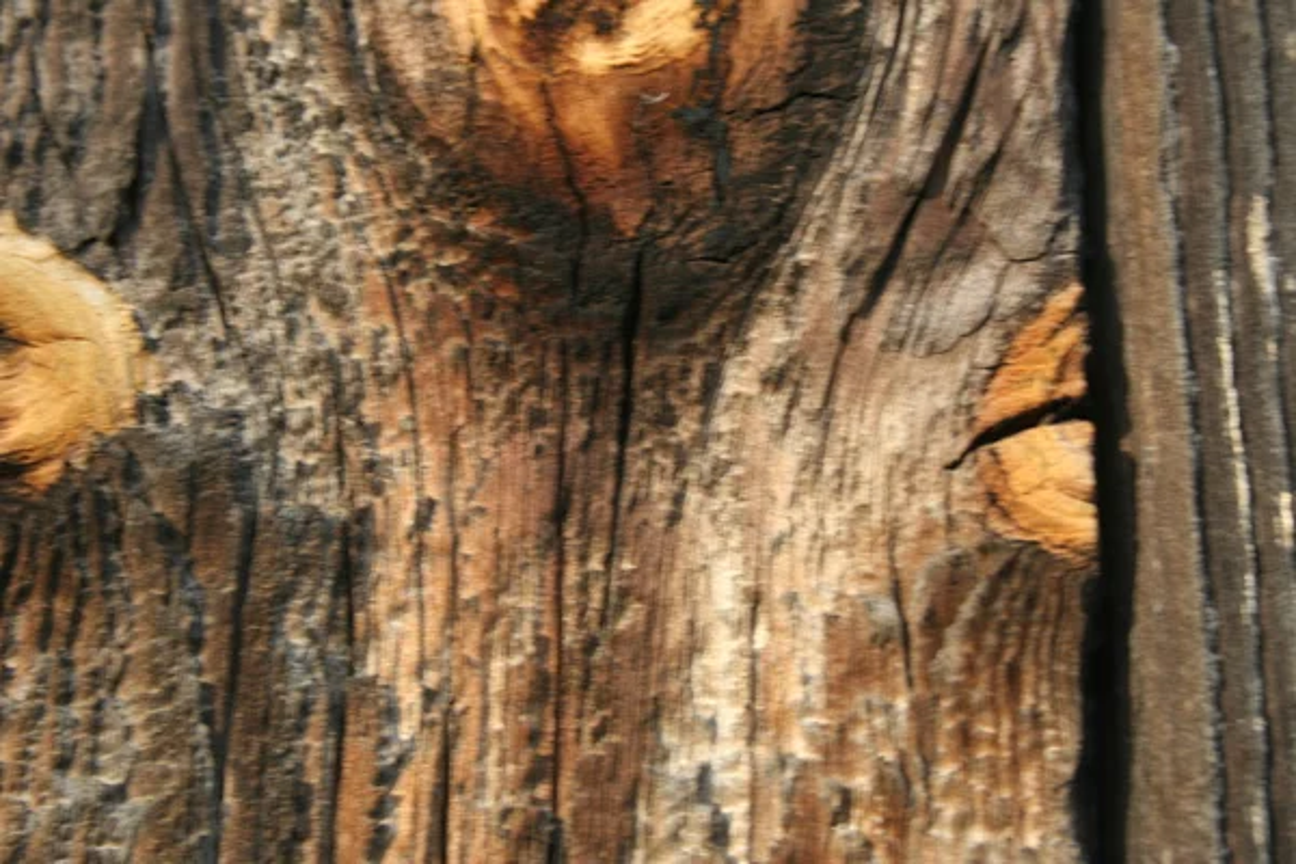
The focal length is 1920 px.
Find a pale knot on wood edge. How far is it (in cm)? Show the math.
Location: (1042, 435)
Edge pixels: (1040, 545), (1055, 294)
Size in the image = √((1055 - 1040)² + (545 - 294)²) = 251 px
Physical size ≈ 2.6 cm
Distance from the camera = focal length · physical size / size in the image = 1920 · 2.6 / 251 = 19.9 cm
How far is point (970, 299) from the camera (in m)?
0.202
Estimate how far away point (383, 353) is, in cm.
20.3
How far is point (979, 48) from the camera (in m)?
0.205
